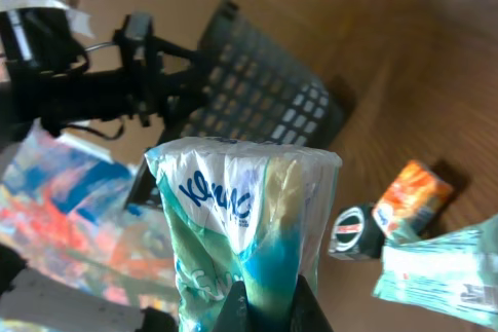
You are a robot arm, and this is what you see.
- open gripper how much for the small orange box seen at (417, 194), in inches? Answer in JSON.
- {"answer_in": 2.0}
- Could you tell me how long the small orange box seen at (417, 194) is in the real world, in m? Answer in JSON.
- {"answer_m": 0.072}
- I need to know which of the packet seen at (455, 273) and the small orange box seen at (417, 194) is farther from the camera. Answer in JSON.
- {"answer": "small orange box"}
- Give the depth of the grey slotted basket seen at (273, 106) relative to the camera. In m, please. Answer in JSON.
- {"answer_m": 0.550}
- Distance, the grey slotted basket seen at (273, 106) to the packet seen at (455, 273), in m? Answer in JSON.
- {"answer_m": 0.384}
